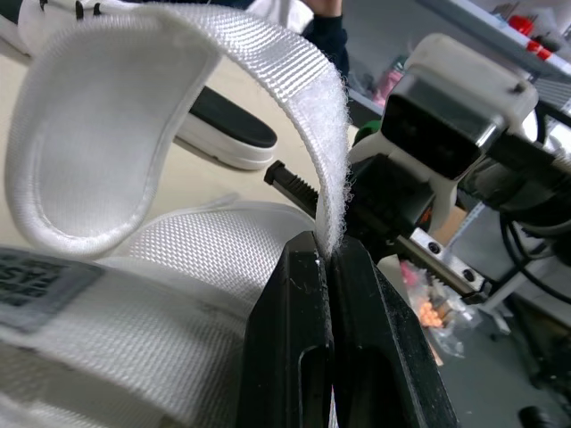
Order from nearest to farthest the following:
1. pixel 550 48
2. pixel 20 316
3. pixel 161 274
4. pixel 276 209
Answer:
1. pixel 20 316
2. pixel 161 274
3. pixel 276 209
4. pixel 550 48

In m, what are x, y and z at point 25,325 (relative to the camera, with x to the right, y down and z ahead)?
(-0.048, 0.021, 0.063)

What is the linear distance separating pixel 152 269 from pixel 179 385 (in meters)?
0.042

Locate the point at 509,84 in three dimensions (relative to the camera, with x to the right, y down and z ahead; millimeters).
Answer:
(79, -46, 122)

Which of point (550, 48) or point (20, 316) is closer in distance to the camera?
point (20, 316)

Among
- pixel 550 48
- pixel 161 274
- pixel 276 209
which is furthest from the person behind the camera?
pixel 550 48

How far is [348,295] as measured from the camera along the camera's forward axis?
0.064 meters

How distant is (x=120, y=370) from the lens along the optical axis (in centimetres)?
6.4

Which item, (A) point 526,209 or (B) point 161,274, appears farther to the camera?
(A) point 526,209

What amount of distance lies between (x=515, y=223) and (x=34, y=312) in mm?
336

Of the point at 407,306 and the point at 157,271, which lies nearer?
the point at 407,306

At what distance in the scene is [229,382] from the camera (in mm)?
68

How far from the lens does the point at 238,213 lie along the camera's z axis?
13.0 centimetres

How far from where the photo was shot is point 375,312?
62mm

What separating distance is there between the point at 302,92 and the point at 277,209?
7.7cm

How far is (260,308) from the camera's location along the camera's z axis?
63 millimetres

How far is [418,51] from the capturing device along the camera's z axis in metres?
0.131

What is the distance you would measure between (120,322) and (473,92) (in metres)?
0.131

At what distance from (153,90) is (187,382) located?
0.080 meters

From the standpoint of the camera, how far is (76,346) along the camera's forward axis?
6.4cm

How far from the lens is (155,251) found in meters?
0.106

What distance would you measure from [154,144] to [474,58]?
11.8cm

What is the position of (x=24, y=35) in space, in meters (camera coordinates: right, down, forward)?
(-0.209, -0.143, 0.278)
